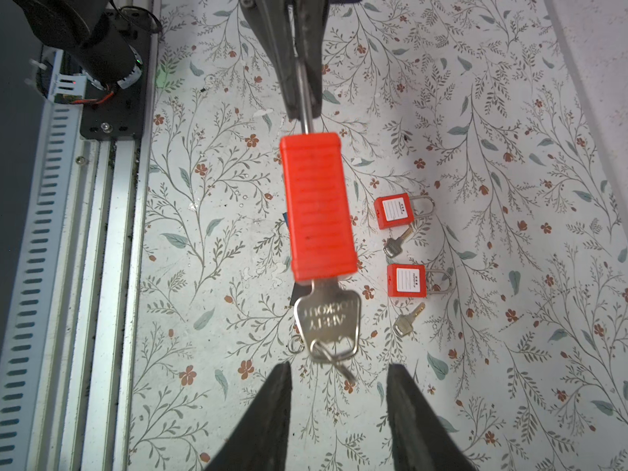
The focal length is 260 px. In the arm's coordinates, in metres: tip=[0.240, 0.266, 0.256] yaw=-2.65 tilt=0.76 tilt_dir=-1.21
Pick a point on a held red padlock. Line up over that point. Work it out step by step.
Held red padlock: pixel (318, 208)
Spot straight below the gripper: (311, 330)
Gap right in the picture ≈ -0.008 m (measured parallel to the ground, though from here the point appears right of the landing spot)
Gap up in the picture ≈ 0.052 m
Picture right, in the arm's axes = (cos(yaw), sin(yaw)) = (cos(-2.65), sin(-2.65)) = (-0.882, -0.472)
Picture up, in the arm's axes = (-sin(yaw), cos(yaw)) = (0.472, -0.882)
Move = gap right × picture right + gap up × picture up = -0.008 × (-0.882, -0.472) + 0.052 × (0.472, -0.882) = (0.032, -0.042) m
Goal = tip + move = (0.240, 0.266) + (0.032, -0.042) = (0.272, 0.224) m
Length of the move = √(0.032² + (-0.042)²) = 0.053 m
Already lined up (within 0.02 m)? 0.053 ≥ 0.02, so no
